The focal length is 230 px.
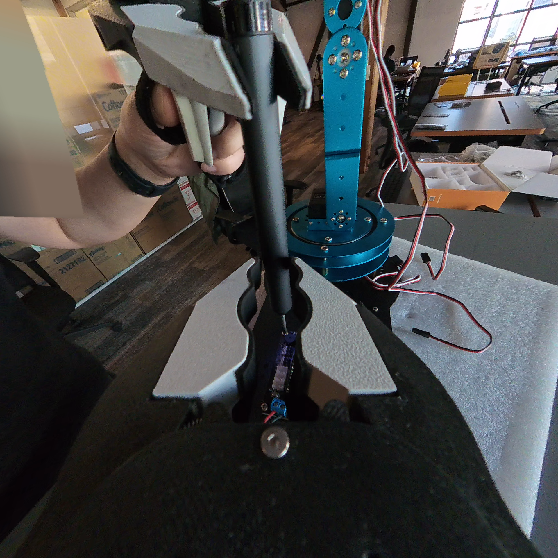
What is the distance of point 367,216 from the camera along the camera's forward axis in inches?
9.30

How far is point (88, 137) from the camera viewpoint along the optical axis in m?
1.78

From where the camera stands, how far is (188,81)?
86 mm

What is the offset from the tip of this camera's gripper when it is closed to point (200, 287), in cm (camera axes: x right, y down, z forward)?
(-64.1, 8.1, 177.6)

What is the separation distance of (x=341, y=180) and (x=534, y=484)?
22.8 cm

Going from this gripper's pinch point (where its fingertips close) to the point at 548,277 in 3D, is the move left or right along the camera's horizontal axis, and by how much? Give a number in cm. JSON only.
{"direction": "right", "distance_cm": 29.0}

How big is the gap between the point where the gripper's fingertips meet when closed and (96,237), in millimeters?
332

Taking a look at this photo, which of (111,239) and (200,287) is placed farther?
(200,287)

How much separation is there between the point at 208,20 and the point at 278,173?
0.10 meters

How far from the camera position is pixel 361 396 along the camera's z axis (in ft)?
0.21

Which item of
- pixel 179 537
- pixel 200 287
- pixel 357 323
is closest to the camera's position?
pixel 179 537

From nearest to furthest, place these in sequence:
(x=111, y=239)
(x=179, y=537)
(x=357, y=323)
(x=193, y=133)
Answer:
(x=179, y=537)
(x=357, y=323)
(x=193, y=133)
(x=111, y=239)

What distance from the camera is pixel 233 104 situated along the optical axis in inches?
3.11

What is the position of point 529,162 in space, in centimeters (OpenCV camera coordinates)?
(115.4, -53.5, 107.7)

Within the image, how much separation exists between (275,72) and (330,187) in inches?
4.41

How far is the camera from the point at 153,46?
0.293 feet

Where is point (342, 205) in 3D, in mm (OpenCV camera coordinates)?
(54, -63, 200)

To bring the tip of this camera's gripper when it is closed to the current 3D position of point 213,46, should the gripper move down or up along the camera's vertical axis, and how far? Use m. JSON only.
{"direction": "up", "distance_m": 0.064}

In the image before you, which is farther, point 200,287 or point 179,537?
point 200,287

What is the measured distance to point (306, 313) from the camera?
96 mm

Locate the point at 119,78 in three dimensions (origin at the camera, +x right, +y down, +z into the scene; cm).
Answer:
(-126.8, -159.6, 186.2)

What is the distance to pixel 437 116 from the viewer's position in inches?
80.81

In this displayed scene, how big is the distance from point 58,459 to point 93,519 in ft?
0.92

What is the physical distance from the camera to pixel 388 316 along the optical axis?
0.752 feet

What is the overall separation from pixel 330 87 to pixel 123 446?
0.652 feet

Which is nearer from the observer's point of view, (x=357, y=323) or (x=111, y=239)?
(x=357, y=323)

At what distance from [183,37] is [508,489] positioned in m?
0.27
